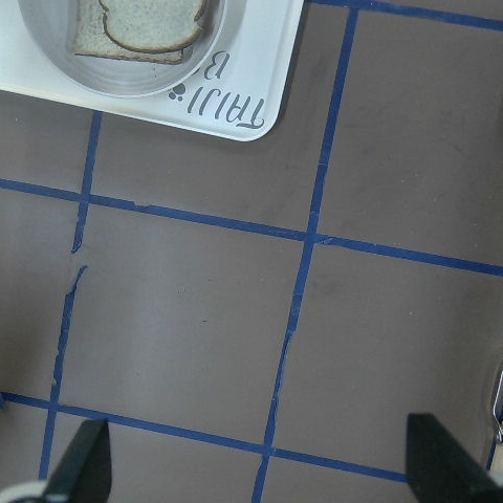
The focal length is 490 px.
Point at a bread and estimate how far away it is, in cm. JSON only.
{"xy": [152, 26], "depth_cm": 48.3}
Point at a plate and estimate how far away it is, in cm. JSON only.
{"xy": [50, 20], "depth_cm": 51.2}
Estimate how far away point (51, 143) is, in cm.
52.4
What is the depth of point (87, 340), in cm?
53.9
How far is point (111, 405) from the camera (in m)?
0.546
